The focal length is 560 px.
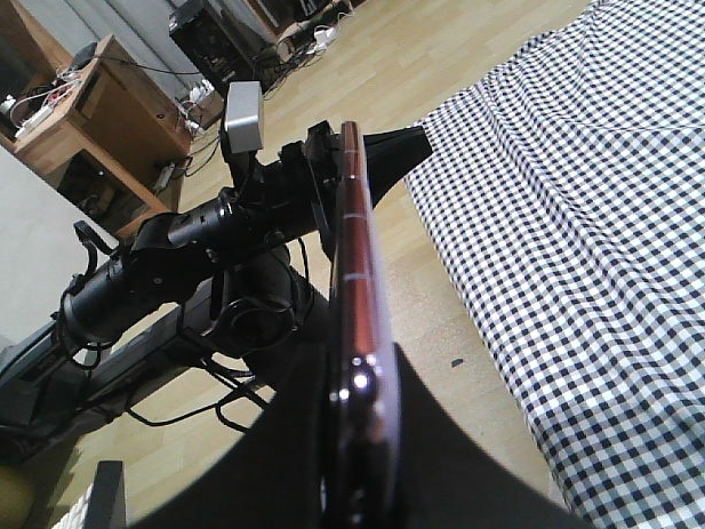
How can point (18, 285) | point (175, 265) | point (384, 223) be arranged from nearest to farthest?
1. point (175, 265)
2. point (384, 223)
3. point (18, 285)

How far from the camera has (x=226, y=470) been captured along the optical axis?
0.07 metres

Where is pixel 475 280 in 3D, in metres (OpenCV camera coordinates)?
(0.199, 0.026, 0.913)

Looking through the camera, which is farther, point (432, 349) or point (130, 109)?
point (130, 109)

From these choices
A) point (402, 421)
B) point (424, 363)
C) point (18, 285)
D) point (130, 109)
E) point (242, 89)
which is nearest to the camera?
point (402, 421)

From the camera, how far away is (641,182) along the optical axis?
85.8 centimetres

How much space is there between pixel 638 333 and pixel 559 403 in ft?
0.43

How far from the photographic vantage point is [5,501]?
196.1 centimetres

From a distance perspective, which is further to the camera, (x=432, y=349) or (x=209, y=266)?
(x=432, y=349)

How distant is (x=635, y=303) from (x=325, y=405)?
738 mm

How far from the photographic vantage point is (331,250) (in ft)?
1.25

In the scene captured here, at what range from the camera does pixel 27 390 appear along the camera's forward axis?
505 millimetres

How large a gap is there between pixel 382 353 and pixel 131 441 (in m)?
2.14

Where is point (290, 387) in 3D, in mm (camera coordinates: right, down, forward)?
(-10, 21, 96)

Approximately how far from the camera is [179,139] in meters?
3.59

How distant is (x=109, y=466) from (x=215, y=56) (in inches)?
122.87

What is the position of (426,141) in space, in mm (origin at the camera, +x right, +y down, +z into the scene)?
(56, -93, 421)

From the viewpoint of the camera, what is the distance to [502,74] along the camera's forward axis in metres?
1.25

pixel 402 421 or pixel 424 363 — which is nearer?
pixel 402 421

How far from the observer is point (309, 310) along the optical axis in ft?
1.64

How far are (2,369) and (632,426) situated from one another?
63.6 cm

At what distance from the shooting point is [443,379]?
144.4 cm

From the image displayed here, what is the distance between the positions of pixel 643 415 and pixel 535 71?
791 millimetres
